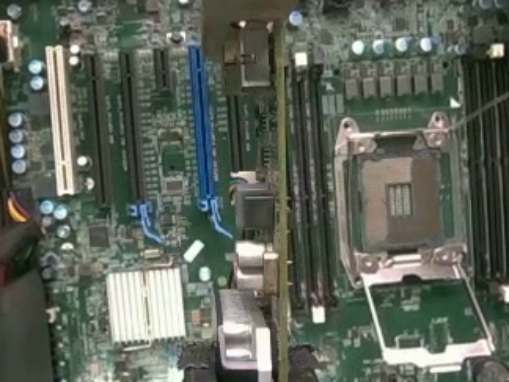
Q1. How wide do my fingers need to spread to hold the CPU socket?
A1. about 0.074 m

Q2. Report the depth value at the CPU socket.
A2. about 0.373 m

Q3. Need depth of the motherboard from the camera.
A3. about 0.367 m

